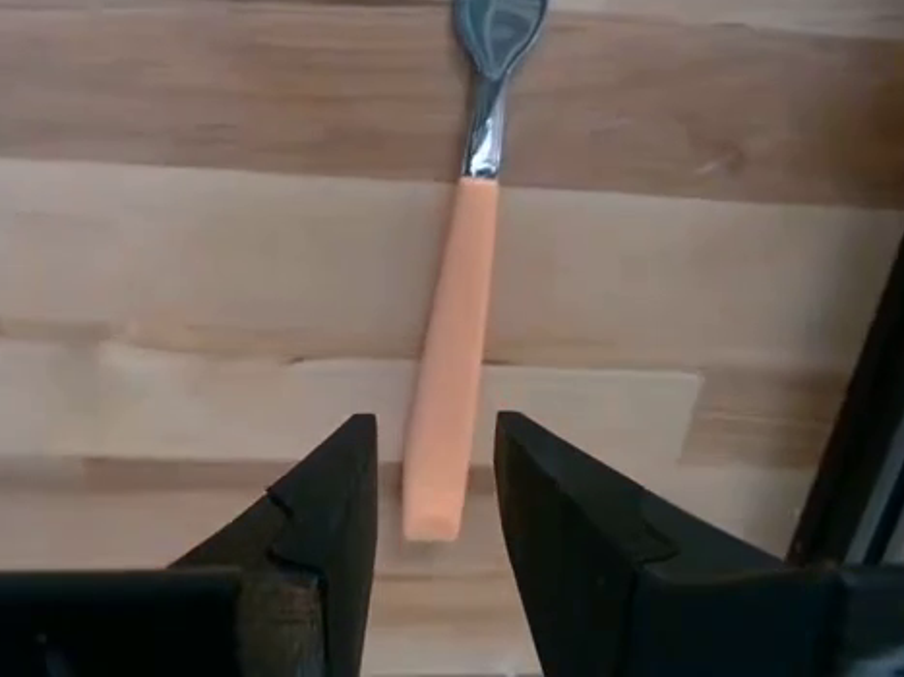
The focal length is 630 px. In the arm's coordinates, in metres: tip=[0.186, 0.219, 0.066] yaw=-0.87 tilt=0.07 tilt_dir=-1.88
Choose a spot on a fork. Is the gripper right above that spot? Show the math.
Fork: pixel (453, 312)
Where the gripper would land: (409, 283)
Error right in the picture ≈ 0.014 m
Error up in the picture ≈ -0.009 m
Picture right, in the arm's axes = (cos(yaw), sin(yaw)) = (cos(-0.87), sin(-0.87)) = (0.645, -0.764)
Picture up, in the arm's axes = (-sin(yaw), cos(yaw)) = (0.764, 0.645)
Move = error right × picture right + error up × picture up = 0.014 × (0.645, -0.764) + (-0.009) × (0.764, 0.645) = (0.002, -0.017) m
New position = tip + move = (0.186, 0.219) + (0.002, -0.017) = (0.188, 0.202) m
Length of the move = √(0.002² + (-0.017)²) = 0.017 m
Lined up (within 0.02 m)? 0.017 < 0.02, so yes
